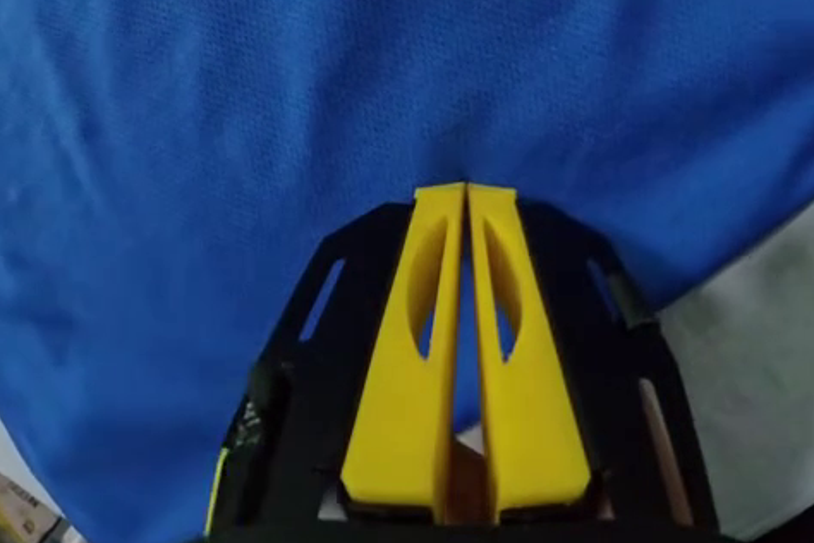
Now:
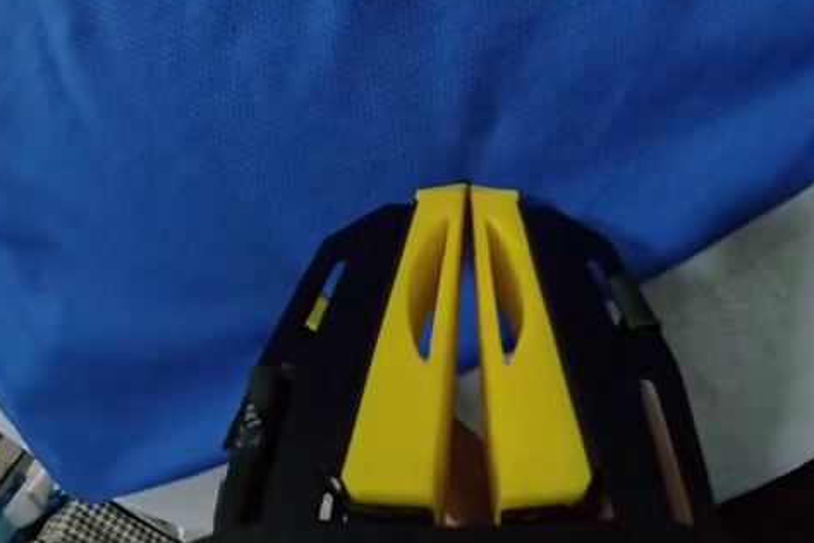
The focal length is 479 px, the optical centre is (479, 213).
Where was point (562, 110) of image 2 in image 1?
[528, 175]
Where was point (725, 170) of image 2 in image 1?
[699, 214]
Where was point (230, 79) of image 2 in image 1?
[223, 169]
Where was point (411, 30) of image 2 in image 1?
[379, 113]
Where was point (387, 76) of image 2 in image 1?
[362, 157]
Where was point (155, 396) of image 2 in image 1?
[176, 461]
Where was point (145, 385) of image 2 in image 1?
[166, 452]
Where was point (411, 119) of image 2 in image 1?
[388, 195]
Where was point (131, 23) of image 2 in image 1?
[131, 121]
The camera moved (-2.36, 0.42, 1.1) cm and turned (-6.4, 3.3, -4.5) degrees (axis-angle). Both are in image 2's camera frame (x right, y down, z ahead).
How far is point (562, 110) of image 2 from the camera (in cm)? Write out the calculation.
Same point in image 1: (528, 175)
Lens distortion: small
Corrected for the turn = (528, 175) rotated by (6.4, -3.3, 4.5) degrees = (506, 124)
Parallax in x = 506 − 562 = -56 px
Pixels from centre = 506 − 479 = 27 px
Depth = (focal length × move right − pixels from centre × move ahead) ÷ parallax = (479 × (-2.36) − 27 × 1.1) ÷ (-56) = (-1130.44 − 29.7) ÷ (-56) = -1160.14 ÷ (-56) = 20.7 cm
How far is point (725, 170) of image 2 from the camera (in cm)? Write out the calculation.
Same point in image 1: (699, 214)
Lens distortion: too large to triangulate
Depth by eye ≈ 21.3 cm
